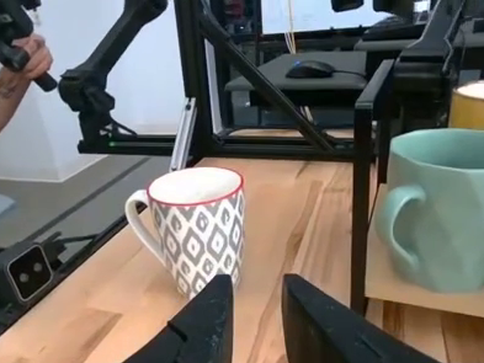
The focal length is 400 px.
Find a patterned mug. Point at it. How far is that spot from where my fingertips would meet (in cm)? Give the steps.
Where the fingertips would meet: at (261, 291), depth ≈ 10.9 cm
Patterned mug: at (196, 228), depth ≈ 32.4 cm
Forward = object depth - fingertip depth = 32.4 - 10.9 = 21.5 cm
Right of the fingertips ≈ -3.2 cm
Down from the fingertips ≈ -1.5 cm
Total distance = √(forward² + right² + down²) = √(21.5² + (-3.2)² + (-1.5)²) = 21.8 cm
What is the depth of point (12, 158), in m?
2.988
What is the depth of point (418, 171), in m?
0.246
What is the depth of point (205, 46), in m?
0.661
